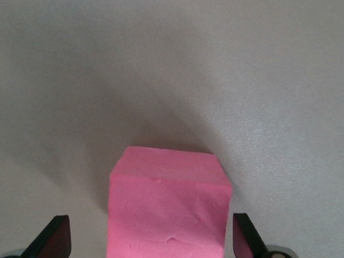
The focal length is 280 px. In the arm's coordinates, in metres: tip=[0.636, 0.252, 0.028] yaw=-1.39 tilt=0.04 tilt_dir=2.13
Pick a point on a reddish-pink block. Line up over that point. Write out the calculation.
Reddish-pink block: at (169, 232)
Going straight down, the gripper lands at: (151, 218)
Gap right in the image ≈ 0.012 m
Gap up in the image ≈ 0.009 m, ignoring height (the point only appears below the landing spot because of the viewpoint)
Image right, in the arm's axes = (cos(yaw), sin(yaw)) = (cos(-1.39), sin(-1.39)) = (0.180, -0.984)
Image up, in the arm's axes = (-sin(yaw), cos(yaw)) = (0.984, 0.180)
Move = gap right * image right + gap up * image up = 0.012 * (0.180, -0.984) + 0.009 * (0.984, 0.180) = (0.011, -0.010) m
Target = tip + move = (0.636, 0.252) + (0.011, -0.010) = (0.647, 0.242) m
Length of the move = sqrt(0.011^2 + (-0.010)^2) = 0.015 m
Lined up before moving (within 0.02 m)? 0.015 < 0.02, so yes
